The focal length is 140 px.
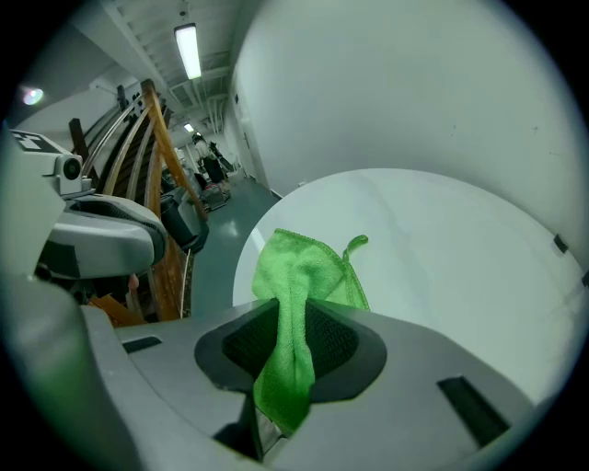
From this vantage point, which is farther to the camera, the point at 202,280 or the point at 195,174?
the point at 195,174

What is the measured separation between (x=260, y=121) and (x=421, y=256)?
200.3cm

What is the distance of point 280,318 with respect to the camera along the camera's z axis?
10.3cm

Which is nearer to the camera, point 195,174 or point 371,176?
point 371,176

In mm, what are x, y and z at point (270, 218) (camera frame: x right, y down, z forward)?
(-42, -28, 247)

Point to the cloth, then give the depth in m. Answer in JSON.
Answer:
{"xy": [299, 295], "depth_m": 0.110}

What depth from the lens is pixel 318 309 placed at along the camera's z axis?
0.09 meters

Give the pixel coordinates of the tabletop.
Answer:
(443, 268)

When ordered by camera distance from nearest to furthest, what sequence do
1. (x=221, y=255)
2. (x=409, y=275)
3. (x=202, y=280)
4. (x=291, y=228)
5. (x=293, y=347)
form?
(x=293, y=347), (x=409, y=275), (x=291, y=228), (x=202, y=280), (x=221, y=255)

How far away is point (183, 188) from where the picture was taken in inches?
57.98

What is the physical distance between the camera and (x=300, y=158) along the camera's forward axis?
1082 mm

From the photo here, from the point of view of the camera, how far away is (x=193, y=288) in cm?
109.6

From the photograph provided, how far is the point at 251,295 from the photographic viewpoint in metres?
0.13

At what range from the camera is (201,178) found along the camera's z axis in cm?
237.8

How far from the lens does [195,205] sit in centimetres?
166.0

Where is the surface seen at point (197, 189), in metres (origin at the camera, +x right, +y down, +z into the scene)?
(-1.743, -0.802, 2.168)

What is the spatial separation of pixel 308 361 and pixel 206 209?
2845 millimetres

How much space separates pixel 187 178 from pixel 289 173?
1.61 metres

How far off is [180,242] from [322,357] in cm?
184.5
